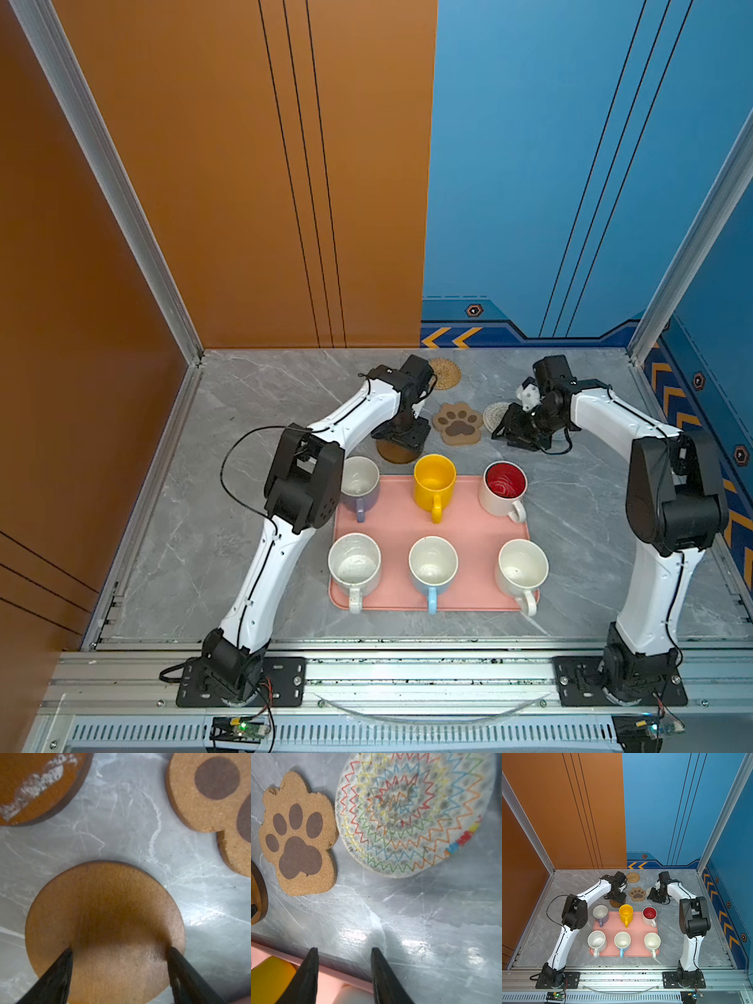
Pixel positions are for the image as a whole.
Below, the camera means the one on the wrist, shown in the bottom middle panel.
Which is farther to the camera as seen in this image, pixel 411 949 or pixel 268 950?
pixel 268 950

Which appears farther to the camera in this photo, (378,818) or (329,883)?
(329,883)

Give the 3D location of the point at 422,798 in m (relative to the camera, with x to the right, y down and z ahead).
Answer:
(0.030, -0.052, 0.103)

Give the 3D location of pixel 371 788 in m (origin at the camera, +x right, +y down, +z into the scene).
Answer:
(-0.004, -0.066, 0.110)

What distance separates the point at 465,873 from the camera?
11.2 centimetres

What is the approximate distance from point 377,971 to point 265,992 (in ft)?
0.56

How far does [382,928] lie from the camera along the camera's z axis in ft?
0.46

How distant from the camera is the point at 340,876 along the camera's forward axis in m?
0.14

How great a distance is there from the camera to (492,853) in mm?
106

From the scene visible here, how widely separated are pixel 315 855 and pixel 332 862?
0.069 feet

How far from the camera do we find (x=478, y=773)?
0.314 ft

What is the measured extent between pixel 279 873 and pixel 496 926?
209 millimetres

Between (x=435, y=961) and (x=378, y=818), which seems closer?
(x=378, y=818)

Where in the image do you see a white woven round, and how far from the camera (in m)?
(411, 807), 0.106 m

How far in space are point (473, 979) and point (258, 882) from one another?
10.02 inches

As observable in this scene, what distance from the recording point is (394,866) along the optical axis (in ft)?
0.39

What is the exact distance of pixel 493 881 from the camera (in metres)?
0.11

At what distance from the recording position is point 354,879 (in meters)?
0.14
